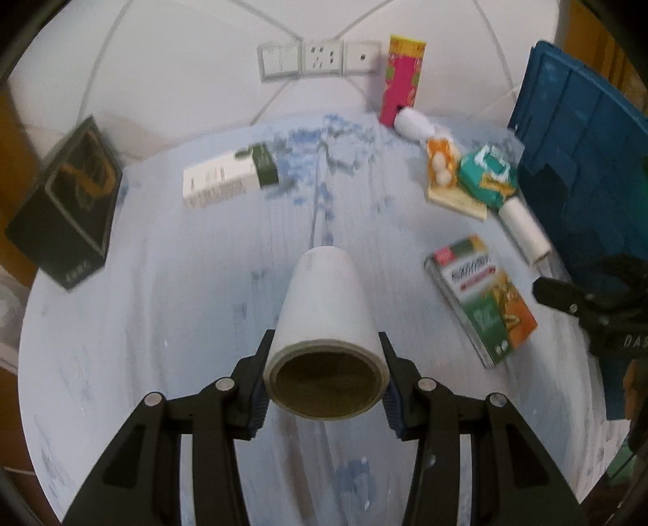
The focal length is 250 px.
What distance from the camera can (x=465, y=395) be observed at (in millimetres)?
195

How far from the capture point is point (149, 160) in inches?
15.60

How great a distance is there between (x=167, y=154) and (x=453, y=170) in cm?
52.6

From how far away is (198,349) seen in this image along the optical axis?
0.220 m

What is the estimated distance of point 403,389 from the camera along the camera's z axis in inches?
2.96

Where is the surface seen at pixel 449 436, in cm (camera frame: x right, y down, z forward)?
(3.4, 4.4, 5.0)

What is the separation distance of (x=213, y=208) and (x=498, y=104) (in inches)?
31.23

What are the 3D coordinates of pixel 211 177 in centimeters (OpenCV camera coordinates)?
(-15.4, -13.1, 30.0)

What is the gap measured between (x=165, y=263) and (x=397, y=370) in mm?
297

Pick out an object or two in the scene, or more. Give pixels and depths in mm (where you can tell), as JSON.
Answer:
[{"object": "black box", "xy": [67, 202]}, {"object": "white bottle", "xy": [412, 123], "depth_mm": 366}, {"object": "teal wipes pack", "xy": [488, 173], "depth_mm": 285}, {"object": "blue container", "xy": [587, 161]}, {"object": "round pale blue table", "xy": [161, 304], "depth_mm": 243}, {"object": "tall pink box", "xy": [402, 79], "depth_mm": 331}]

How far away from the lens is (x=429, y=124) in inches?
14.39

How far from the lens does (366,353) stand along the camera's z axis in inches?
3.15

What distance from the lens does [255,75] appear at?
361 mm

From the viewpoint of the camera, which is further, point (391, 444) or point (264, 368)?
point (391, 444)

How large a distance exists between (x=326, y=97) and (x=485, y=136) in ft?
1.305

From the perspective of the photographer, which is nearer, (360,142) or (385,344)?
(385,344)

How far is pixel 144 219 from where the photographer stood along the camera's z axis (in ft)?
1.014

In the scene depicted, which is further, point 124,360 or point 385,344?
point 124,360
